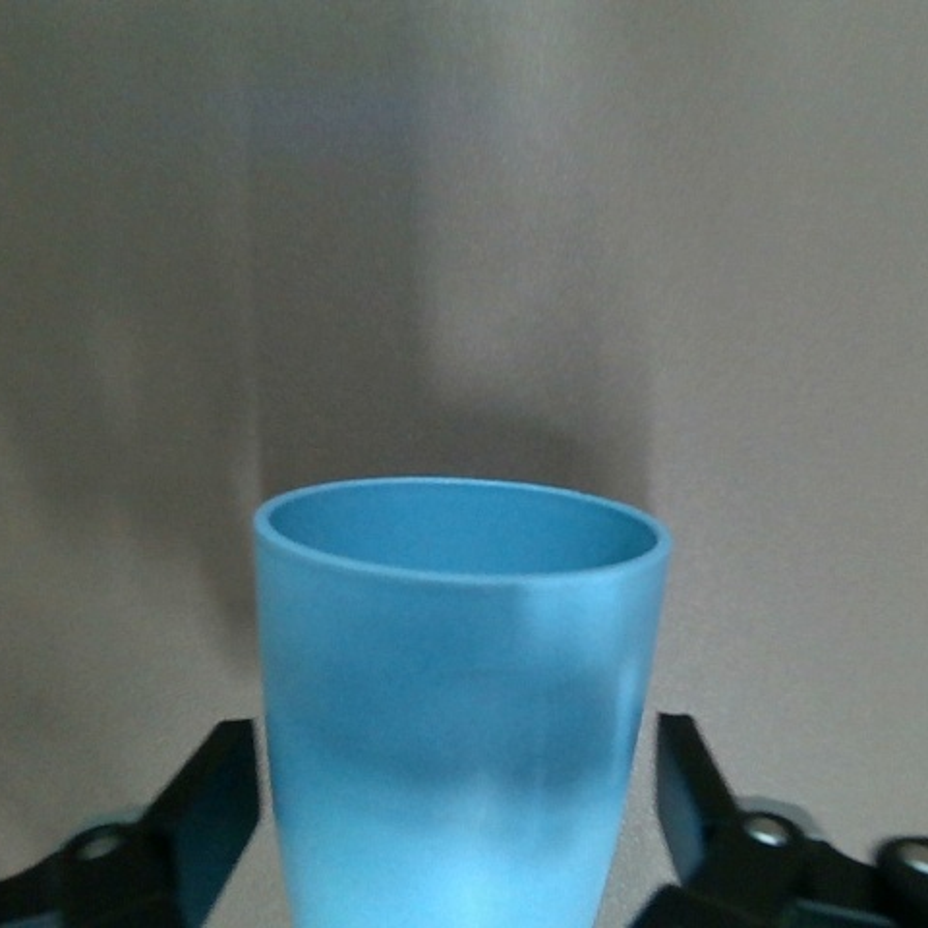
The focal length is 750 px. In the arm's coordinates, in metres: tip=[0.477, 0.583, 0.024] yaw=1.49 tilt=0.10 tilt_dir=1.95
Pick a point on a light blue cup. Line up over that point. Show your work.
Light blue cup: pixel (461, 627)
Spot straight below the gripper: (458, 739)
Gap right in the image ≈ 0.000 m
Gap up in the image ≈ 0.039 m
Image right, in the arm's axes = (cos(yaw), sin(yaw)) = (cos(1.49), sin(1.49)) = (0.081, 0.997)
Image up, in the arm's axes = (-sin(yaw), cos(yaw)) = (-0.997, 0.081)
Move = gap right × image right + gap up × image up = 0.000 × (0.081, 0.997) + 0.039 × (-0.997, 0.081) = (-0.039, 0.003) m
Target = tip + move = (0.477, 0.583) + (-0.039, 0.003) = (0.438, 0.586) m
Distance to move = √((-0.039)² + 0.003²) = 0.039 m
Already lined up (within 0.02 m)? 0.039 ≥ 0.02, so no
